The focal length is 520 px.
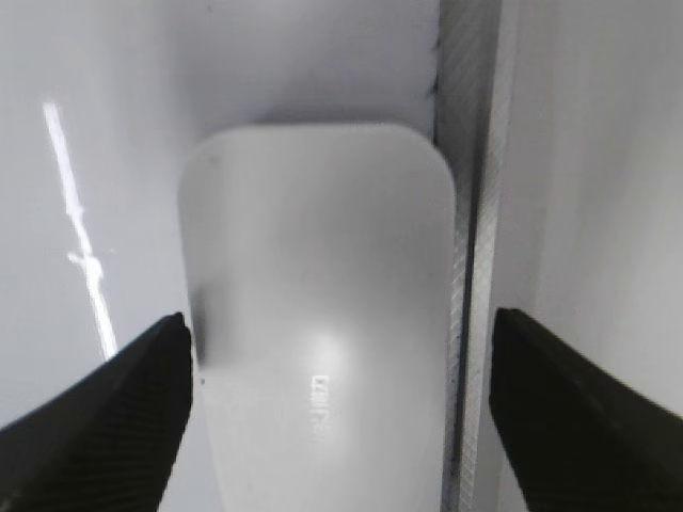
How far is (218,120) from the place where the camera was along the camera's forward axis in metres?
0.147

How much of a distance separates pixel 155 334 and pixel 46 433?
0.103 feet

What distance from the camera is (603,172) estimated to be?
14.5 cm

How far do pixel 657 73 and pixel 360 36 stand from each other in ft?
0.248

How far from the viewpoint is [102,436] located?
8.0 cm

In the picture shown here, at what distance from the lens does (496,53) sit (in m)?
0.134

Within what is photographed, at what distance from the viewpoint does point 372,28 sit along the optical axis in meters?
0.133

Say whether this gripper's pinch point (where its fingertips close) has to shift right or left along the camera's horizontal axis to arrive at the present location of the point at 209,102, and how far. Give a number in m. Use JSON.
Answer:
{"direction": "left", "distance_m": 0.036}

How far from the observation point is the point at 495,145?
14.4 centimetres

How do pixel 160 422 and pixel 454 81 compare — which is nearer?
pixel 160 422

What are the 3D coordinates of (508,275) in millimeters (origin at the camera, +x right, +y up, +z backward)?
(50, -12, -160)

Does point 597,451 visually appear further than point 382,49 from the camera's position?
No

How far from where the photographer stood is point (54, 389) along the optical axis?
0.195 m

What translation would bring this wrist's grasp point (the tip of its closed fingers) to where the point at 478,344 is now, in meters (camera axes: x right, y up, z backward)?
(0.045, -0.010, -0.050)

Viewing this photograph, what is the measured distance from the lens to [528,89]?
0.450ft

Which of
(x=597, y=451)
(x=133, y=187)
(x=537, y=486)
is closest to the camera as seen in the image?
(x=597, y=451)

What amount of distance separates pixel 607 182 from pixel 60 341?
0.604ft

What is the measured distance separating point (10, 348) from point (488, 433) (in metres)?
0.173

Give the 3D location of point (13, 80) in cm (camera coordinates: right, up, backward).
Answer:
(-9.3, 4.4, -14.8)

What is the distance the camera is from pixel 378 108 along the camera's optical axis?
141 millimetres

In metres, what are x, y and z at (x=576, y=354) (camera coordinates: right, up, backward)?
(0.042, -0.022, -0.096)

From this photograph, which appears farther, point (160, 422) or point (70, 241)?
point (70, 241)

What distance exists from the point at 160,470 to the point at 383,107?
0.100 meters

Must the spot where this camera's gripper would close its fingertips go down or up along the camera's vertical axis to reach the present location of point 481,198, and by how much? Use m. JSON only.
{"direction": "up", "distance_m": 0.036}

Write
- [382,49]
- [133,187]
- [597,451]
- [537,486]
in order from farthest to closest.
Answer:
[133,187], [382,49], [537,486], [597,451]

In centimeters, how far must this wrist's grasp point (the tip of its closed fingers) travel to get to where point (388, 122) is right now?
6.2
